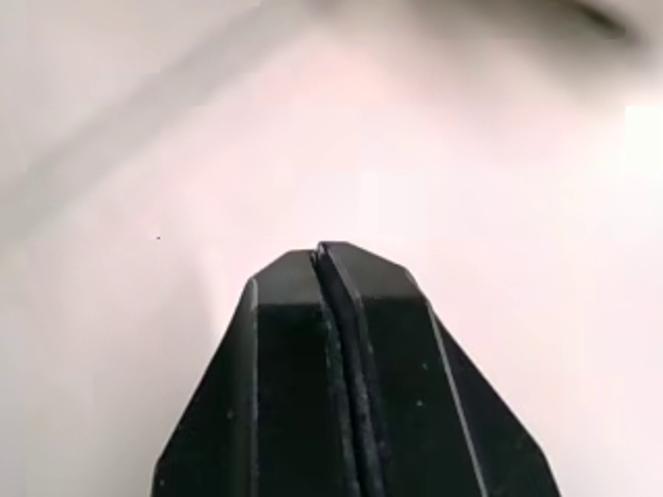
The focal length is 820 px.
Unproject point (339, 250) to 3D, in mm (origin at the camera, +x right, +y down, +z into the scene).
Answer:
(1, 0, 89)

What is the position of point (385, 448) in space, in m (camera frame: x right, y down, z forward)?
(0.004, 0.015, 0.063)

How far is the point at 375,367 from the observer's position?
0.224 feet

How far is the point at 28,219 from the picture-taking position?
0.159 m

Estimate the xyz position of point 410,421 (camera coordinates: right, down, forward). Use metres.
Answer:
(0.006, 0.013, 0.065)

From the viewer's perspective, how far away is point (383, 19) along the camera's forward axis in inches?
8.05

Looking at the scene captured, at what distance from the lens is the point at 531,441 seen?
0.067 meters

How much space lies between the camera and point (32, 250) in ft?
0.510

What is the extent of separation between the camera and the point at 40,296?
0.491ft

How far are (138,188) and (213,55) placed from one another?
4.3 cm

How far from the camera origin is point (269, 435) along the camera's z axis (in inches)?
2.48

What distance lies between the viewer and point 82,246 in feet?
0.516

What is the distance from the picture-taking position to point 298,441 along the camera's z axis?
63 mm
